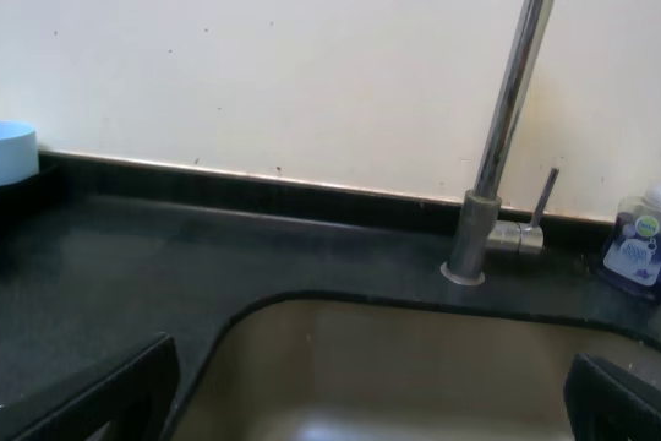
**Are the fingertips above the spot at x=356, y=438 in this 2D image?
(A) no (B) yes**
(B) yes

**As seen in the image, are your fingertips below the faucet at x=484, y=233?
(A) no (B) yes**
(B) yes

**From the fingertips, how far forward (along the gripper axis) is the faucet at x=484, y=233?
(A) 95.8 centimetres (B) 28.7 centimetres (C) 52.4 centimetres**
(B) 28.7 centimetres

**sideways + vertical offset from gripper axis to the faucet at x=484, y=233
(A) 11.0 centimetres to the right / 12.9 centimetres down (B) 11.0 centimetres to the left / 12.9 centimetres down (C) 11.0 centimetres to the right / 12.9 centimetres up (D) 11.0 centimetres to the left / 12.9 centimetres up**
(A) 11.0 centimetres to the right / 12.9 centimetres down

